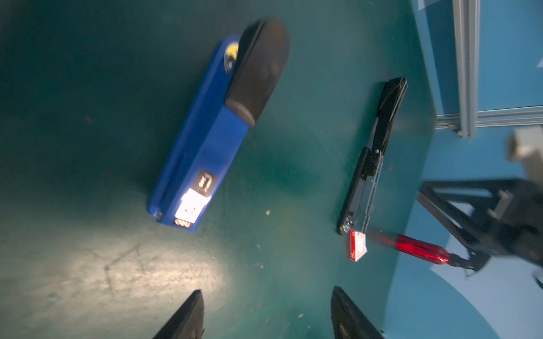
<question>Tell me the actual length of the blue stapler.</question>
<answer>5.4 in</answer>
